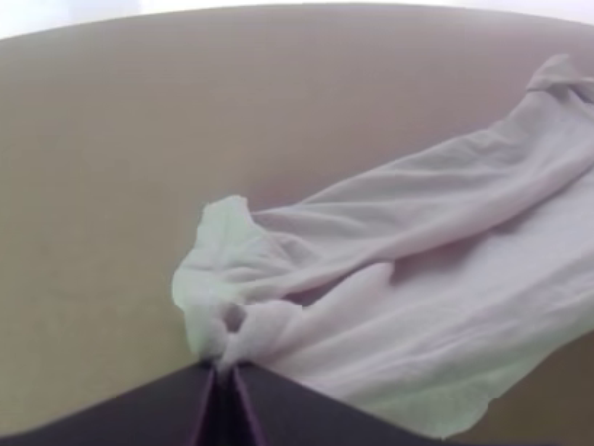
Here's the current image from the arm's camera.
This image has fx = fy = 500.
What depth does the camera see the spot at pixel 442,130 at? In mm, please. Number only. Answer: 452
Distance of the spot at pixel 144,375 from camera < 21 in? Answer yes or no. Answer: Yes
